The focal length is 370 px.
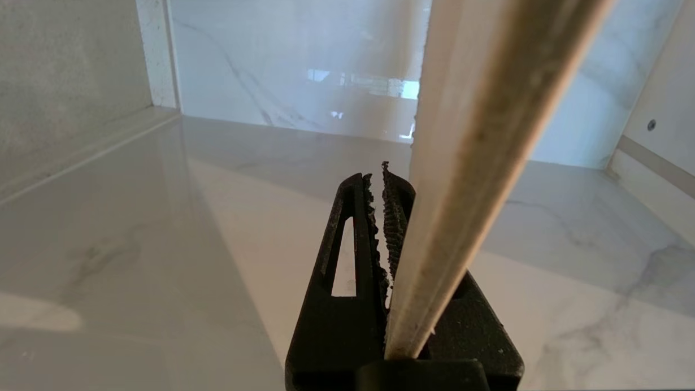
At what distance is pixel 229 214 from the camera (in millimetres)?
357

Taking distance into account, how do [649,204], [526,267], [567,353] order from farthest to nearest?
[649,204], [526,267], [567,353]

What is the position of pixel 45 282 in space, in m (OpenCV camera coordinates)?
(-0.217, 0.062, 0.257)

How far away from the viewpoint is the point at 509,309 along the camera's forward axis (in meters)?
0.27

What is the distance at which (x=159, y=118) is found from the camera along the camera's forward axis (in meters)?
0.56

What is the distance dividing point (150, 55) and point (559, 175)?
2.127 feet

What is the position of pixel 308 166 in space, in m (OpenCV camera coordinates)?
(-0.051, -0.037, 0.474)

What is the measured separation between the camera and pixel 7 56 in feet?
1.24

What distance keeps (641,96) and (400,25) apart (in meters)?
0.35

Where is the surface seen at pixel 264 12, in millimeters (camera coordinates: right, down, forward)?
(-121, -266, 531)

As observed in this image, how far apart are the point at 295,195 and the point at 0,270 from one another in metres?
0.25

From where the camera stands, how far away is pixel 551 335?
25.7 centimetres

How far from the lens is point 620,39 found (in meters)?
0.48

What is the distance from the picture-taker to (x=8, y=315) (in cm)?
23.0

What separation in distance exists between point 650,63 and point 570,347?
0.45m

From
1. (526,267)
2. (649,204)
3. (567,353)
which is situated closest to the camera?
(567,353)

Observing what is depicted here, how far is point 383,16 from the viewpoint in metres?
0.51

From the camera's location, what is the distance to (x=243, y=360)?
21.8cm

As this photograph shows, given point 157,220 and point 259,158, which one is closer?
point 157,220

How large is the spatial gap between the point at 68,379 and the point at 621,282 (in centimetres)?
41.7

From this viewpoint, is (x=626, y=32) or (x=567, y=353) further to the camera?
(x=626, y=32)

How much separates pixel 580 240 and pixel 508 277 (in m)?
0.13

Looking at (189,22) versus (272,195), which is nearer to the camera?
(272,195)
